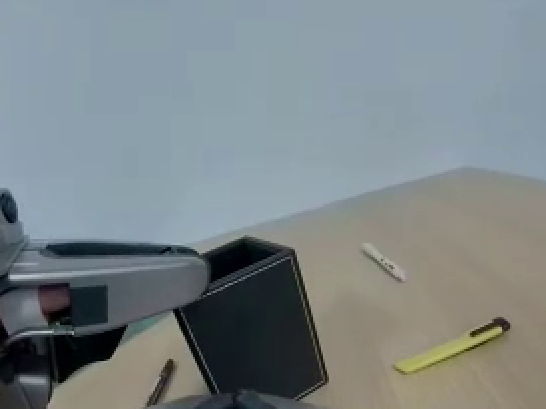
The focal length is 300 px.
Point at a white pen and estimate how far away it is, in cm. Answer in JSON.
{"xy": [384, 261], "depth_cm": 37.8}
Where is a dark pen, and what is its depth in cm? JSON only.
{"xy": [161, 383], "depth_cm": 28.2}
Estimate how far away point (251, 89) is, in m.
0.786
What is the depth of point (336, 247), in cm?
49.6
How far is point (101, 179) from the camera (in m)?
0.938
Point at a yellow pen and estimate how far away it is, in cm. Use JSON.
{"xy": [452, 347], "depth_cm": 19.8}
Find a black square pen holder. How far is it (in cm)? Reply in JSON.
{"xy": [255, 323], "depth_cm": 19.0}
